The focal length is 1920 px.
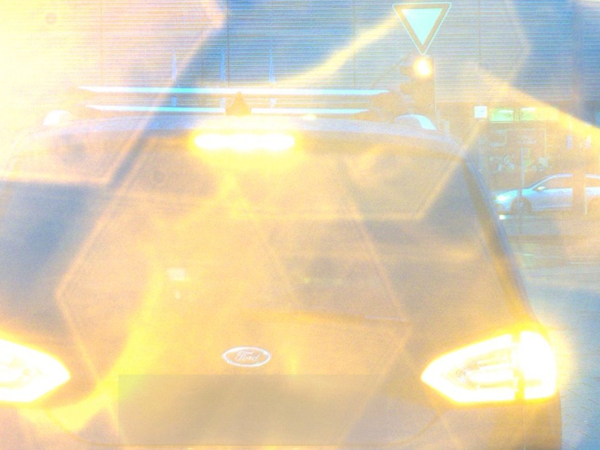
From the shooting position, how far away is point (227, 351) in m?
4.74

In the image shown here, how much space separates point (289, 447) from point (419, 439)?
316mm

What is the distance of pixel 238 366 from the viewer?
4756mm

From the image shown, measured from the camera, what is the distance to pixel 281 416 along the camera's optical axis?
4751mm

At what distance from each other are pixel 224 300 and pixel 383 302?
0.39 m

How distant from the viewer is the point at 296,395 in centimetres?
472

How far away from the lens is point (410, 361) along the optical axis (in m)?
4.70

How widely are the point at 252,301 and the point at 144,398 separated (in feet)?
1.18

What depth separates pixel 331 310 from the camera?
15.5ft

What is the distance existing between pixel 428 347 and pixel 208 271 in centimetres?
57

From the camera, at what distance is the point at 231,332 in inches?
185

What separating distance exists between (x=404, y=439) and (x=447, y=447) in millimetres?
109

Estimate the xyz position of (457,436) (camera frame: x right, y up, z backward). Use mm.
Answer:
(389, -515, -4725)

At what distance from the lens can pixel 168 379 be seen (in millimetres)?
4730

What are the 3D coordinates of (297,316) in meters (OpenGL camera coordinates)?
(-0.01, -0.22, -4.72)

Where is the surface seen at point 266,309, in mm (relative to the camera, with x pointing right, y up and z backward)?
(-81, -205, -4721)

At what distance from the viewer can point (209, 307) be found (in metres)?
4.73

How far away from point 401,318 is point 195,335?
511mm
